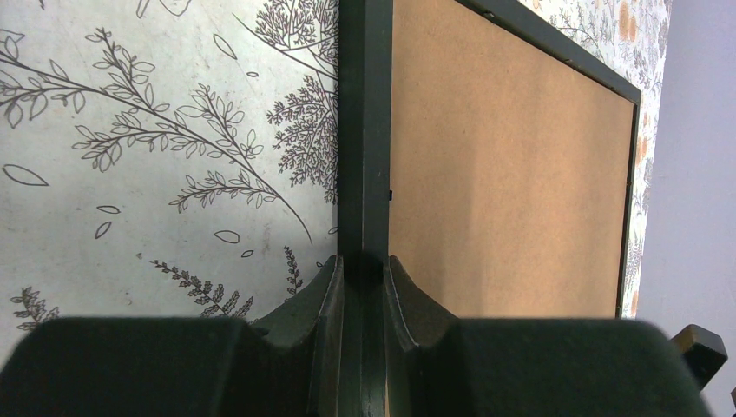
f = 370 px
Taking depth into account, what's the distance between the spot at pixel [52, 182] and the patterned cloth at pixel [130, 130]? approx. 2 cm
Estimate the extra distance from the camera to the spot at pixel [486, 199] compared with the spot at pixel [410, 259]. approx. 4 cm
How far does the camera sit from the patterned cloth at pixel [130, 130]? approx. 10 cm
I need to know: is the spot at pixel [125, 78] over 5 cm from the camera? yes
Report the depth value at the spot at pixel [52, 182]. approx. 9 cm
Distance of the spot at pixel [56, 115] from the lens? approx. 9 cm
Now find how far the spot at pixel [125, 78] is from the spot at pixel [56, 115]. approx. 2 cm
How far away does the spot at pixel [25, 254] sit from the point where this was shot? approx. 9 cm
